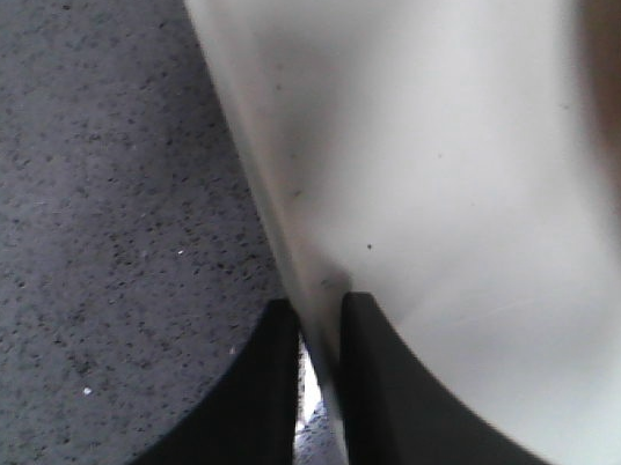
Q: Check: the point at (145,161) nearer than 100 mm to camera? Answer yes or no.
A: no
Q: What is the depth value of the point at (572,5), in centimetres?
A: 11.9
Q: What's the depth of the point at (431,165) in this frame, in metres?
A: 0.125
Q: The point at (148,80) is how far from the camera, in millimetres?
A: 258
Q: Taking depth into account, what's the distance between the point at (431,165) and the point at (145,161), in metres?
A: 0.168
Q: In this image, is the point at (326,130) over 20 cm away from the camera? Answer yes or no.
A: no
